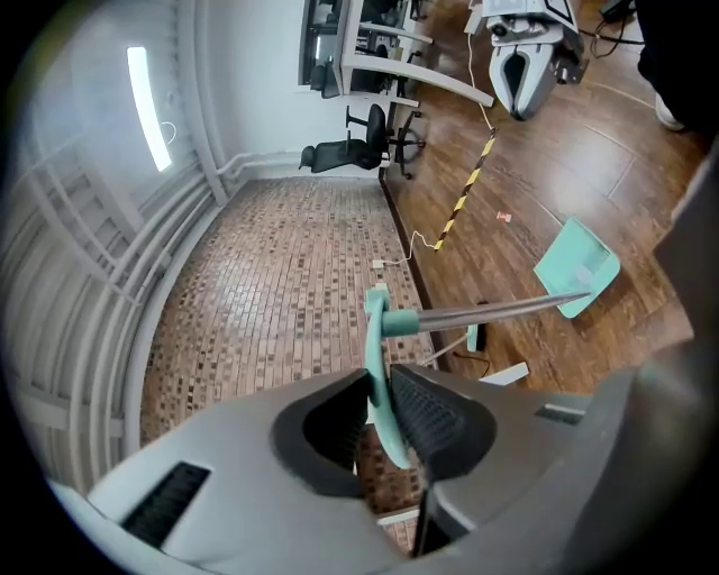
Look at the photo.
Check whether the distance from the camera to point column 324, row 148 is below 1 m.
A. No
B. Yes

A

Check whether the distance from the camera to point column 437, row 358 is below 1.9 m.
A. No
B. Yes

B

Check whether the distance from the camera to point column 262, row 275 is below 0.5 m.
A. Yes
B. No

B

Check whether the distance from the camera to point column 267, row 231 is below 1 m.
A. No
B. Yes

A

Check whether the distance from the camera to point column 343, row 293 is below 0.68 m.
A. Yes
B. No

B

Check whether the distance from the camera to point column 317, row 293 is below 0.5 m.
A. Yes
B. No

B

